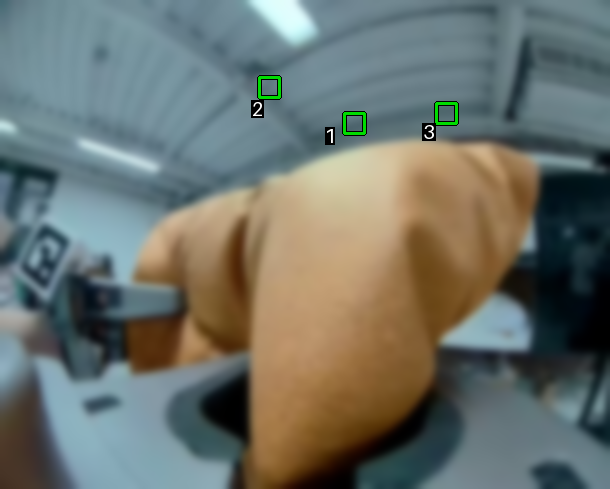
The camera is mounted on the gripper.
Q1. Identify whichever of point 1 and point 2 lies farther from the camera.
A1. Point 1 is the farther one.

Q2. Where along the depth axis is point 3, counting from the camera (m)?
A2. The camera is 1.38m from point 3.

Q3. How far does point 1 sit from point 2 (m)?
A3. Roughly 0.96m in a straight line.

